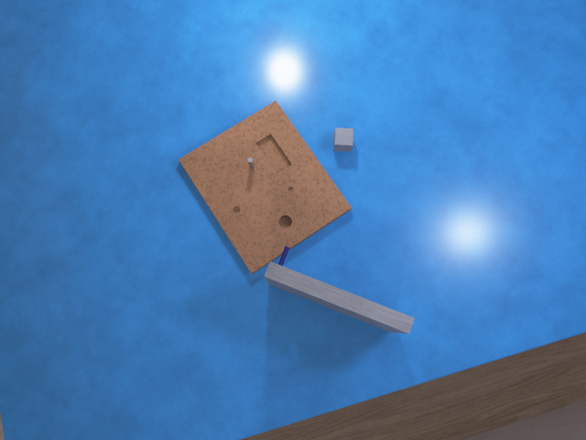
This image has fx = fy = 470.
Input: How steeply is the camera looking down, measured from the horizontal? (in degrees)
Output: 77 degrees
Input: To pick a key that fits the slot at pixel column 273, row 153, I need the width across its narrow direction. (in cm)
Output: 2.8 cm
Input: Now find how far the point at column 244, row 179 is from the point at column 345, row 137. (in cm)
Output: 17.1 cm
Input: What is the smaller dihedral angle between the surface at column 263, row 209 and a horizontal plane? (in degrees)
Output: 0 degrees
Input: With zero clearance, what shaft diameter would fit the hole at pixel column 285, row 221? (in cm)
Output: 2.0 cm
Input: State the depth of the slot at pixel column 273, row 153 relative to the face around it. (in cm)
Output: 0.7 cm
